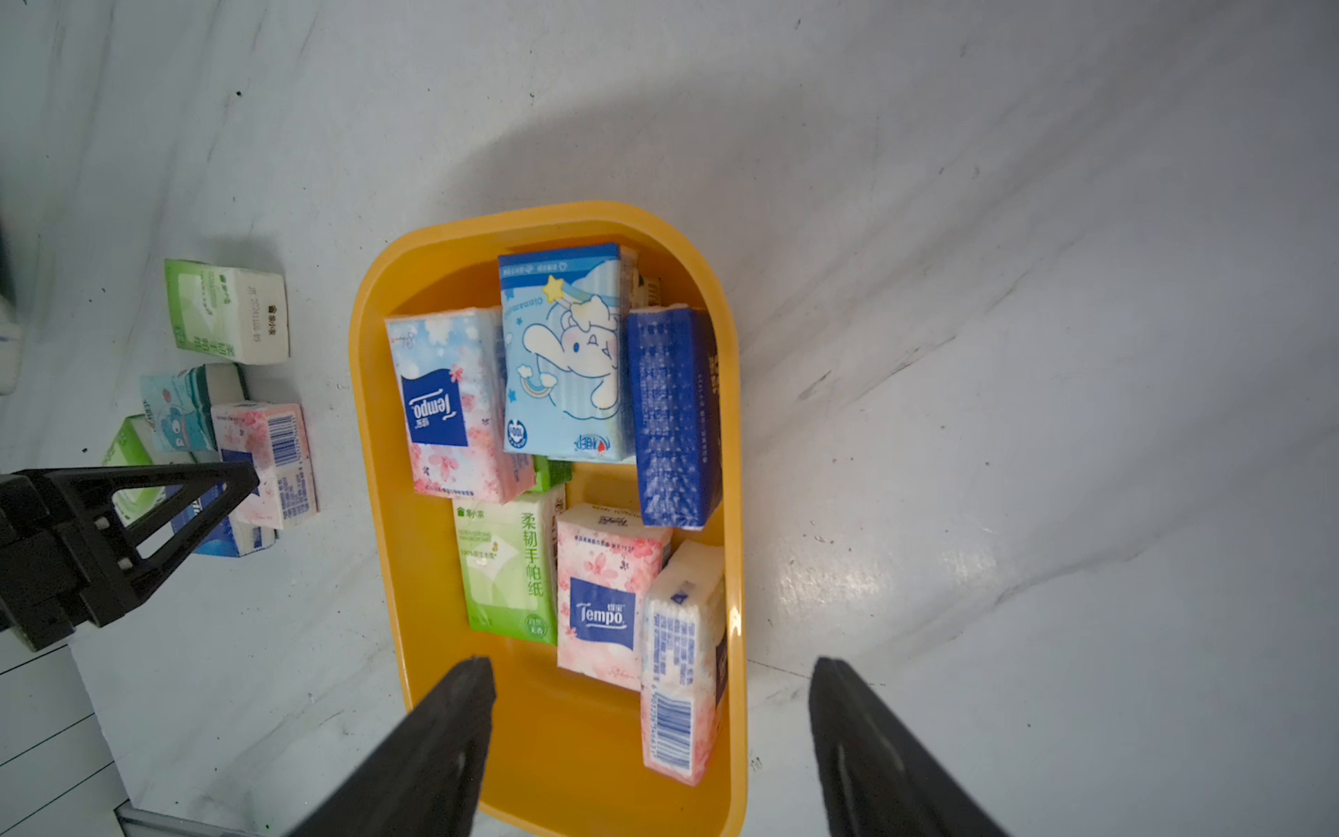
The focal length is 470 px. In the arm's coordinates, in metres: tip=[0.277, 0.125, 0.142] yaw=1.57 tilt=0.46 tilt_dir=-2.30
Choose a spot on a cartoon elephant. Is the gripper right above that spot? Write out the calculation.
Cartoon elephant: at (583, 350)
Where the gripper would land: (723, 554)
Error right in the picture ~ -0.053 m
Error up in the picture ~ 0.060 m
Picture right, in the arm's axes = (cos(yaw), sin(yaw)) = (cos(1.57), sin(1.57)) = (0.001, 1.000)
Picture up, in the arm's axes = (-sin(yaw), cos(yaw)) = (-1.000, 0.001)
Move = error right * picture right + error up * picture up = -0.053 * (0.001, 1.000) + 0.060 * (-1.000, 0.001) = (-0.060, -0.053) m
New position = tip + move = (0.277, 0.125) + (-0.060, -0.053) = (0.217, 0.072) m
Distance to move = sqrt((-0.060)**2 + (-0.053)**2) = 0.080 m
Lined up (within 0.02 m)? 0.080 >= 0.02, so no
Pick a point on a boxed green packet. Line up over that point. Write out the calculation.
Boxed green packet: at (504, 533)
Where the gripper would land: (723, 554)
Error right in the picture ~ -0.115 m
Error up in the picture ~ -0.024 m, after correcting for the viewing angle (in raw pixels, the point is above the landing spot)
Picture right, in the arm's axes = (cos(yaw), sin(yaw)) = (cos(1.57), sin(1.57)) = (0.001, 1.000)
Picture up, in the arm's axes = (-sin(yaw), cos(yaw)) = (-1.000, 0.001)
Move = error right * picture right + error up * picture up = -0.115 * (0.001, 1.000) + (-0.024) * (-1.000, 0.001) = (0.024, -0.115) m
New position = tip + move = (0.277, 0.125) + (0.024, -0.115) = (0.301, 0.010) m
Distance to move = sqrt(0.024**2 + (-0.115)**2) = 0.117 m
Already lined up (within 0.02 m)? 0.117 >= 0.02, so no
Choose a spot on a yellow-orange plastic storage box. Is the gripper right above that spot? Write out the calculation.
Yellow-orange plastic storage box: at (569, 780)
Where the gripper would land: (723, 554)
Error right in the picture ~ -0.076 m
Error up in the picture ~ -0.132 m
Picture right, in the arm's axes = (cos(yaw), sin(yaw)) = (cos(1.57), sin(1.57)) = (0.001, 1.000)
Picture up, in the arm's axes = (-sin(yaw), cos(yaw)) = (-1.000, 0.001)
Move = error right * picture right + error up * picture up = -0.076 * (0.001, 1.000) + (-0.132) * (-1.000, 0.001) = (0.132, -0.076) m
New position = tip + move = (0.277, 0.125) + (0.132, -0.076) = (0.409, 0.049) m
Distance to move = sqrt(0.132**2 + (-0.076)**2) = 0.152 m
Lined up (within 0.02 m)? 0.152 >= 0.02, so no
